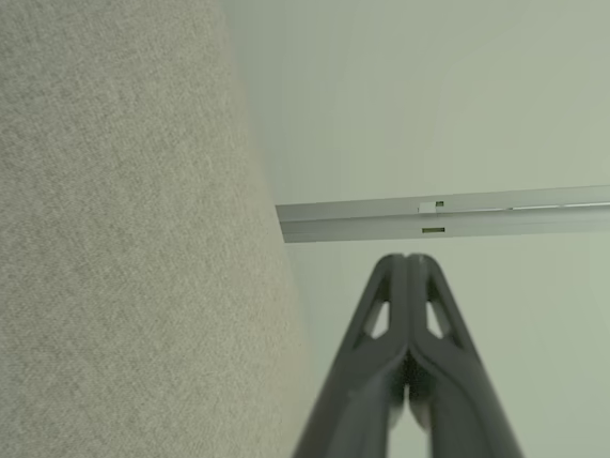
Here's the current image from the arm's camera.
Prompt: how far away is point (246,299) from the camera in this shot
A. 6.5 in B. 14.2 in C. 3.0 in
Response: B.

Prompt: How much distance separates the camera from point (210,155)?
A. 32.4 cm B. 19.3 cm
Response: A.

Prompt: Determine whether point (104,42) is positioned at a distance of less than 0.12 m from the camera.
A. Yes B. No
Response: B.

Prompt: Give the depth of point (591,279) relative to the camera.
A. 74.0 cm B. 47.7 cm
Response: A.

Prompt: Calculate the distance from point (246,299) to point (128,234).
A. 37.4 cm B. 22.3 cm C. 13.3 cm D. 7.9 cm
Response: C.

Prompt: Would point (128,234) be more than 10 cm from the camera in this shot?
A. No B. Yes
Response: B.

